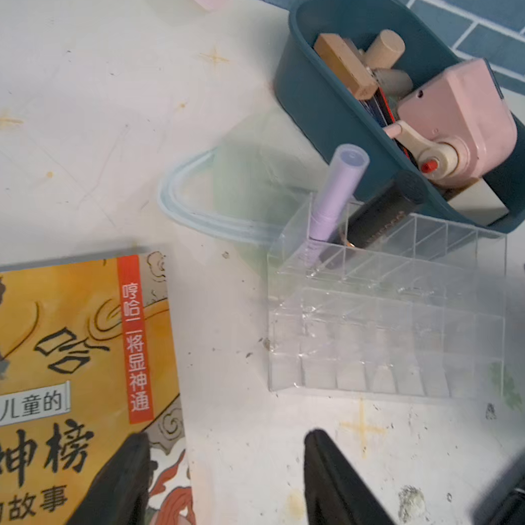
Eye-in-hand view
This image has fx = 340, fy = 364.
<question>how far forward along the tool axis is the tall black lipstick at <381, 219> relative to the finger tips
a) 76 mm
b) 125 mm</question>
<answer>b</answer>
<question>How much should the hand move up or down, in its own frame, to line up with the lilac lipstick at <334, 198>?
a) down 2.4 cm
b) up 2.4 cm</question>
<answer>b</answer>
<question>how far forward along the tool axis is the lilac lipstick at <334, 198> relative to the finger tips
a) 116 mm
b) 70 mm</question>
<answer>a</answer>
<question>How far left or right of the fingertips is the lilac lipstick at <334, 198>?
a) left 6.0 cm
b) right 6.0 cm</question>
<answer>b</answer>
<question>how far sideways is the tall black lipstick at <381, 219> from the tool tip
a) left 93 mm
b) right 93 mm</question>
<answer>b</answer>
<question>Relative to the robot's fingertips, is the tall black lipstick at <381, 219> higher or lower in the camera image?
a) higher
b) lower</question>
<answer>a</answer>
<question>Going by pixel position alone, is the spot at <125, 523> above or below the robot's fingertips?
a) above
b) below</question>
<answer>b</answer>
